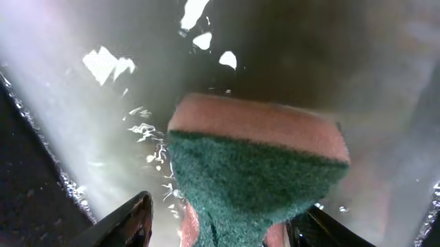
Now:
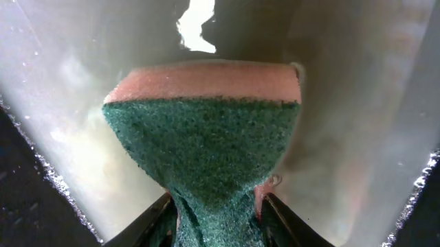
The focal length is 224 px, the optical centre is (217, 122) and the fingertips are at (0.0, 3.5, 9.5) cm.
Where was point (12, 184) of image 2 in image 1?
[39, 200]
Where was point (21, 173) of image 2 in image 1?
[47, 190]
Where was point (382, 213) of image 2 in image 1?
[403, 229]
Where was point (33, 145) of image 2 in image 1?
[58, 163]
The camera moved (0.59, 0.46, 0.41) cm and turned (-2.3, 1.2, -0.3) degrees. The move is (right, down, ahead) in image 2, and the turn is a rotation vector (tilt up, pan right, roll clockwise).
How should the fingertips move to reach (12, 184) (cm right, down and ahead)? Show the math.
Same point in image 1: (39, 200)
Lens distortion: small
With the camera's turn undone = (39, 200) rotated by (2.3, -1.2, 0.3) degrees = (33, 190)
Disparity in x = 33 - 12 = 21 px
Pixels from centre = 33 - 217 = -184 px
Depth = (focal length * move right - pixels from centre * move ahead) / disparity = (224 * 0.59 - (-184) * 0.41) / 21 = (132.16 - (-75.44)) / 21 = 207.6 / 21 = 9.9 cm
Right of the camera: about -9.2 cm
Down from the camera: about 2.8 cm
From the fingertips = (right, down, depth) - fingertips = (-9.2, 2.8, 9.9) - (0.0, 3.5, 9.5) = (-9.2, -0.7, 0.4) cm
Between the fingers? no
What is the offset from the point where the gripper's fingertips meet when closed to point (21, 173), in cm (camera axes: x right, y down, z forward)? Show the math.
Same point in image 1: (47, 190)
Lens distortion: small
With the camera's turn undone = (47, 190) rotated by (2.3, -1.2, 0.3) degrees = (41, 180)
Disparity in x = 41 - 21 = 20 px
Pixels from centre = 41 - 217 = -176 px
Depth = (focal length * move right - pixels from centre * move ahead) / disparity = (224 * 0.59 - (-176) * 0.41) / 20 = (132.16 - (-72.16)) / 20 = 204.32 / 20 = 10.2 cm
Right of the camera: about -9.1 cm
Down from the camera: about 2.4 cm
From the fingertips = (right, down, depth) - fingertips = (-9.1, 2.4, 10.2) - (0.0, 3.5, 9.5) = (-9.1, -1.1, 0.7) cm
Between the fingers? no
